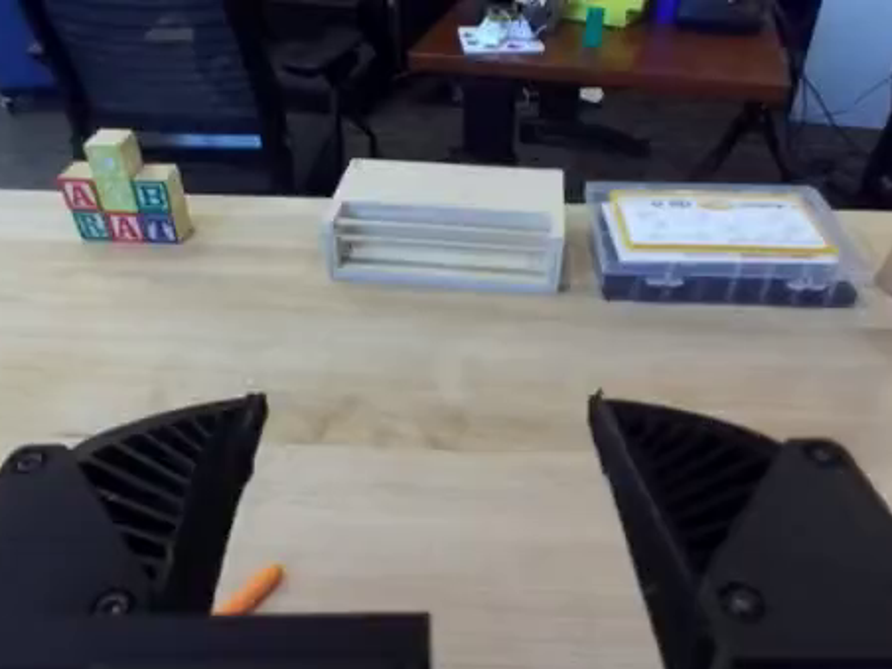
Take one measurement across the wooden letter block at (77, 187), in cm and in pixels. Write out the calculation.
True size ≈ 3.7 cm
Edge pixels: (70, 165), (85, 210)
Size in the image = √((85 − 70)² + (210 − 165)²) = 47 px
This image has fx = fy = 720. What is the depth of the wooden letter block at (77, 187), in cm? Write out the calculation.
Distance = focal length × true size / size in the image = 720 × 3.7 / 47 = 56.7 cm
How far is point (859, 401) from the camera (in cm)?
46.9
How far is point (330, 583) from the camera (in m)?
0.369
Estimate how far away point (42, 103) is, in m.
2.688
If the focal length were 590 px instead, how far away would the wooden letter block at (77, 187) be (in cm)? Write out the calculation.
Distance = focal length × true size / size in the image = 590 × 3.7 / 47 = 46.4 cm
